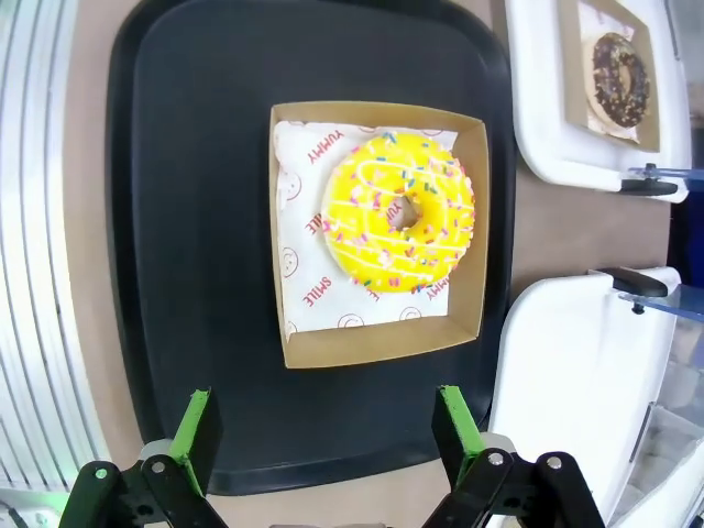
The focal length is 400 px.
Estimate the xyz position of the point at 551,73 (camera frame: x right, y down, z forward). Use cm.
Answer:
(16.5, -16.5, 27.2)

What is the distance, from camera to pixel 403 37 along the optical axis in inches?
9.29

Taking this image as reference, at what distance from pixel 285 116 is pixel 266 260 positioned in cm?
8.7

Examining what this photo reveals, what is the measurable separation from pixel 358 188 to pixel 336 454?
19.5 cm

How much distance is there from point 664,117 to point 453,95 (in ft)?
1.007

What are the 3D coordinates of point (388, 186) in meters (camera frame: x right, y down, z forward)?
(0.020, -0.046, 0.210)

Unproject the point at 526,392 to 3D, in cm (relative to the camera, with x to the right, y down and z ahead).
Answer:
(15.4, 10.7, 31.9)

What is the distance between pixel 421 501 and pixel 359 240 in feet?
0.830

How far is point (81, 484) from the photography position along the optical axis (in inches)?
2.81

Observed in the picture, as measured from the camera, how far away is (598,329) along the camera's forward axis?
1.122 feet

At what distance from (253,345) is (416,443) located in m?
0.154

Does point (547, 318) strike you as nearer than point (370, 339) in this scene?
No

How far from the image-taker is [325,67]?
0.740ft

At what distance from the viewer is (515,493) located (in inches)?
3.35

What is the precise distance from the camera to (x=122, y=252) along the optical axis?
20.4 cm

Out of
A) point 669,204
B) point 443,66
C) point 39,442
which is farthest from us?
point 669,204

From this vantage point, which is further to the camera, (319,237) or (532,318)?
(532,318)

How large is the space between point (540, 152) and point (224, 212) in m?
0.221

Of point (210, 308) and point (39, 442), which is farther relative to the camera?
point (39, 442)

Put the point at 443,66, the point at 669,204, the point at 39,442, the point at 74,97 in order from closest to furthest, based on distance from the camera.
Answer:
1. the point at 74,97
2. the point at 443,66
3. the point at 39,442
4. the point at 669,204

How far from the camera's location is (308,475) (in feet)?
0.872

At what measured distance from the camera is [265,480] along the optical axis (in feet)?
0.843

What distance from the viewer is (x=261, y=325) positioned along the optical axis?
244 millimetres
